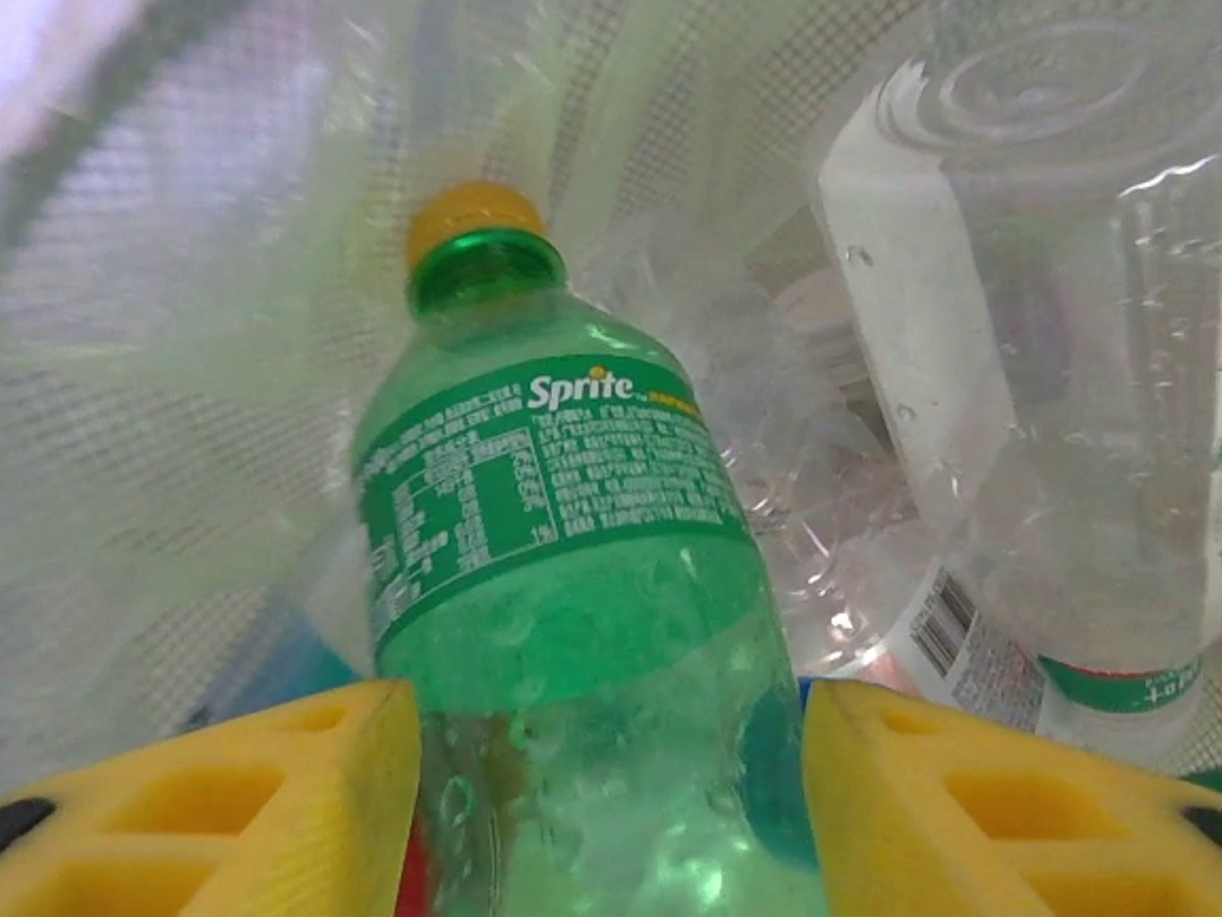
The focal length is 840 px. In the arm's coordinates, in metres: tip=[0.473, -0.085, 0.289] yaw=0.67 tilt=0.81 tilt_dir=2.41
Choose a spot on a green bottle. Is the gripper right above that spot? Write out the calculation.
Green bottle: pixel (554, 514)
Going straight down, the gripper lands at: (613, 667)
Offset right in the image ~ -0.009 m
Offset up in the image ~ 0.020 m
Image right, in the arm's axes = (cos(yaw), sin(yaw)) = (cos(0.67), sin(0.67)) = (0.784, 0.621)
Image up, in the arm's axes = (-sin(yaw), cos(yaw)) = (-0.621, 0.784)
Move = offset right * image right + offset up * image up = -0.009 * (0.784, 0.621) + 0.020 * (-0.621, 0.784) = (-0.019, 0.010) m
New position = tip + move = (0.473, -0.085) + (-0.019, 0.010) = (0.454, -0.075) m
Length of the move = sqrt((-0.019)**2 + 0.010**2) = 0.021 m
Lined up (within 0.02 m)? 0.021 >= 0.02, so no
